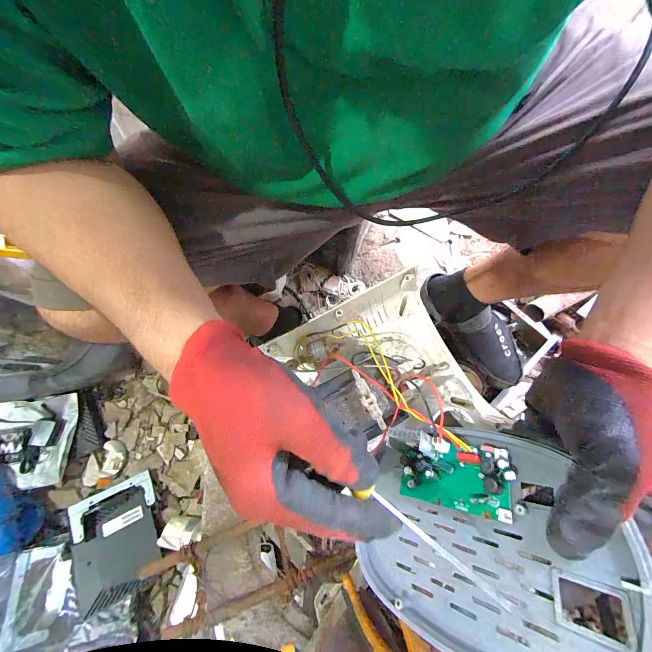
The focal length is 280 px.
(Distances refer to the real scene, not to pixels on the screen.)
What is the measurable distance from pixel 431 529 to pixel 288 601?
0.736ft

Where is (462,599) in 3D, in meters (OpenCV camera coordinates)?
(0.099, 0.198, 0.205)

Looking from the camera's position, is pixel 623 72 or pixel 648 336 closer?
pixel 648 336

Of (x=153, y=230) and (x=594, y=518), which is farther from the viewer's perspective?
(x=153, y=230)

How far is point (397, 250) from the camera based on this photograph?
2.595ft

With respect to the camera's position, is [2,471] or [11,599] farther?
[2,471]

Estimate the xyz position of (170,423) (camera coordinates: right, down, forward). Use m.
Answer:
(-0.392, 0.245, 0.715)

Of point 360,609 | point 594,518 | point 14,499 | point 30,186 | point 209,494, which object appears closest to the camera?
point 594,518

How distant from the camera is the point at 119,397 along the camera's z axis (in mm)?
733

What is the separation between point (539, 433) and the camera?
0.729 feet

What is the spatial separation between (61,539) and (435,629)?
82.9cm

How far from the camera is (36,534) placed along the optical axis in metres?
0.623

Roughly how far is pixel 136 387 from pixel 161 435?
14.5cm

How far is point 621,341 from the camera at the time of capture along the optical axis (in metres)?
0.191

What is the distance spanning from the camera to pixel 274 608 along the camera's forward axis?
1.097ft

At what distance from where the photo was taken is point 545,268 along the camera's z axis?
39.5 centimetres

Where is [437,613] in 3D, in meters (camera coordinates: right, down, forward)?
(0.082, 0.212, 0.209)

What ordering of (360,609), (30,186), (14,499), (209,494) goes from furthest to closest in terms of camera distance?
(14,499)
(209,494)
(360,609)
(30,186)

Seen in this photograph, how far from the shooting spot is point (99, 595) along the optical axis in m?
0.574

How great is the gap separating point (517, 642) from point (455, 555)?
0.166 ft

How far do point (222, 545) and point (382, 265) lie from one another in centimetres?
67.7

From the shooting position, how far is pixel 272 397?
0.158 metres

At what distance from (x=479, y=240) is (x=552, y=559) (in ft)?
2.505
